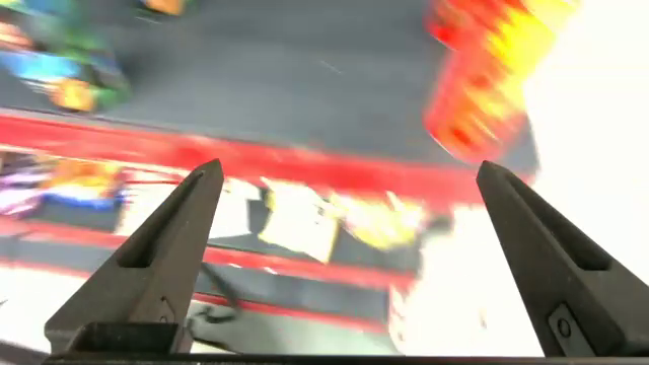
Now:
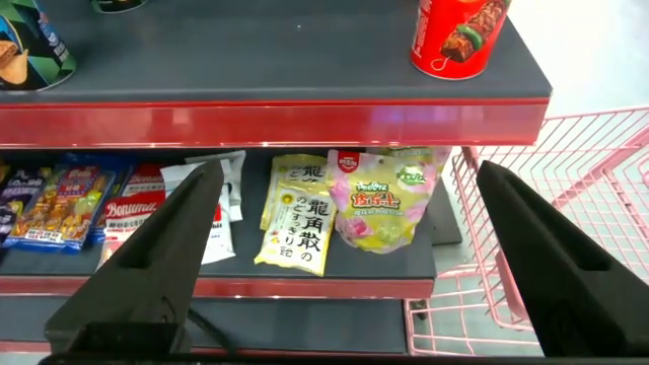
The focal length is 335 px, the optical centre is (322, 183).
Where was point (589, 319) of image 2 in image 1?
on the gripper
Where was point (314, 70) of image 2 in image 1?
[334, 120]
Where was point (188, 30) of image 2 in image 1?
[217, 53]
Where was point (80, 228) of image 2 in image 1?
[105, 192]
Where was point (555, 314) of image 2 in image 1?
on the gripper
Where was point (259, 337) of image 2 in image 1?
[261, 290]
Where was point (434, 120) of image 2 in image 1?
[435, 178]
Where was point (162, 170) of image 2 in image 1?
hidden
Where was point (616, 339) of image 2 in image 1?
on the gripper
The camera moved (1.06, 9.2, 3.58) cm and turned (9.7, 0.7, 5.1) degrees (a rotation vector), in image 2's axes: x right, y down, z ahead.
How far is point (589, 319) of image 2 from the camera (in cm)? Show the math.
Match in image 1: it moves with the camera, so can't triangulate
Depth ~ 7.2 cm
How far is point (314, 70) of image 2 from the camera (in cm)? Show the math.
Match in image 1: (334, 120)
Lens distortion: small
Corrected for the turn = (334, 120) rotated by (-9.7, -0.7, -5.1) degrees = (327, 177)
Disparity in y = 177 - 70 = 107 px
Pixels from centre = 177 - 183 = -6 px
Depth = (focal length * move down - pixels from centre * move ahead) / disparity = (335 * 9.2 - (-6) * 3.58) / 107 = (3082 - (-21.48)) / 107 = 3103.48 / 107 = 29.0 cm
